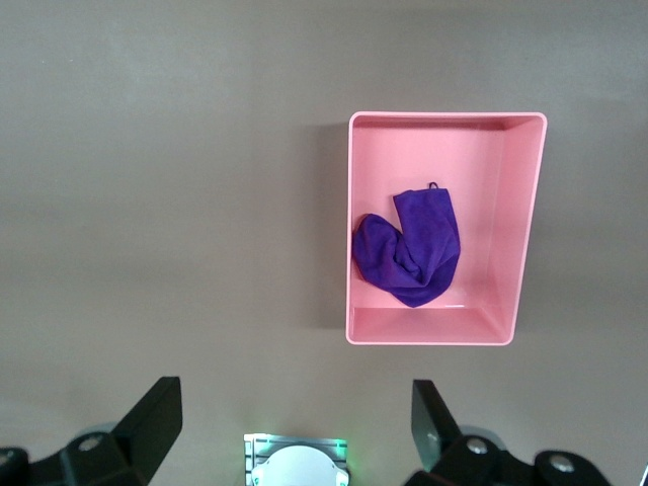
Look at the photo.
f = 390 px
The spot at pixel 228,308 lies at roughly 26.3 in from the camera.
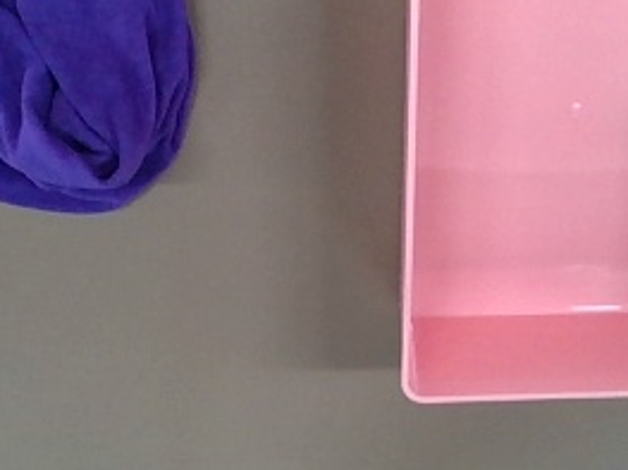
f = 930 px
The spot at pixel 271,161 lies at roughly 24.2 in from the camera.
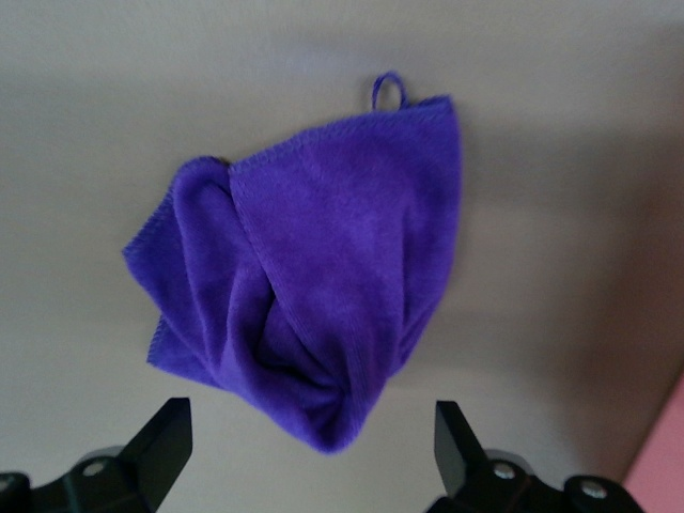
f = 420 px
The spot at pixel 599,486 lies at roughly 3.7 in from the camera.
